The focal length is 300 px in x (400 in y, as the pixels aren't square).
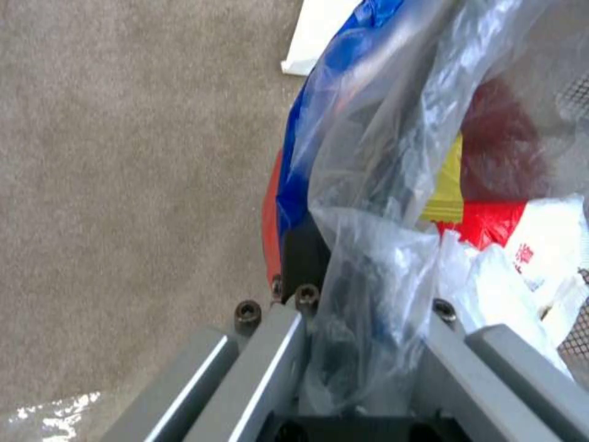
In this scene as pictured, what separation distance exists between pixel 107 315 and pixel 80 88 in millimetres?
235

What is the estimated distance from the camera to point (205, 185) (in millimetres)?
432

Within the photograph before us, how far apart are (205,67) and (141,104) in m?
0.099

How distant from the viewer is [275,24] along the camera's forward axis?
474 mm

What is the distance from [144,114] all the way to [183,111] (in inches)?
2.06

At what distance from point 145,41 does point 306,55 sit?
236mm

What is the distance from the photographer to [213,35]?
1.478 ft

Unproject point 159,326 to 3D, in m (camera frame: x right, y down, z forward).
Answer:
(-0.184, 0.109, 0.409)

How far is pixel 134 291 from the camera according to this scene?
40.2cm

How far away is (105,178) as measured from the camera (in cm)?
40.4

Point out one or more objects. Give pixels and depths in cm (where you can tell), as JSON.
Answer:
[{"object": "white scrap", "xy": [313, 36], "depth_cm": 46.7}, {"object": "yellow scrap", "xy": [451, 189]}, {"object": "red wrapper", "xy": [484, 224], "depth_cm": 21.3}]

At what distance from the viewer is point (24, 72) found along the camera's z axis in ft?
1.289

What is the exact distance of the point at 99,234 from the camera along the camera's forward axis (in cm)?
39.7

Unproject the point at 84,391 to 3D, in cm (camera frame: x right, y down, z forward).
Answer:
(-27.4, 16.8, 38.7)

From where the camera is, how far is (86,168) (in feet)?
1.311
